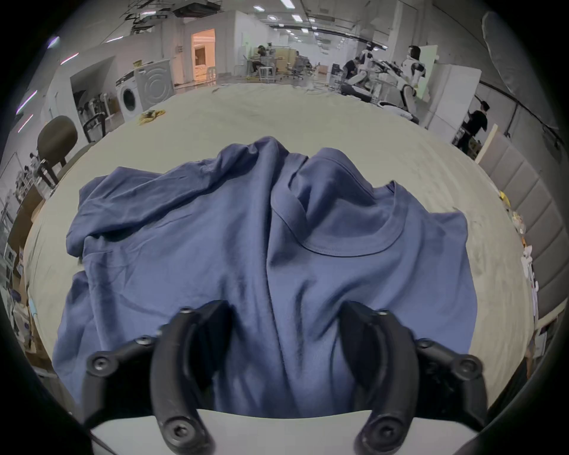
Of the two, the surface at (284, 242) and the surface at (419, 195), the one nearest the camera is the surface at (284, 242).
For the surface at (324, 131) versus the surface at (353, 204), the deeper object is the surface at (324, 131).
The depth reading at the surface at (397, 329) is 8cm.
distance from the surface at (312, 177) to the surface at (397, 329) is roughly 15cm
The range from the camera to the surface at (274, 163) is 19cm.
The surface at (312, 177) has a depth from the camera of 16cm.
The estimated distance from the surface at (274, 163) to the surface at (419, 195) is 21cm.
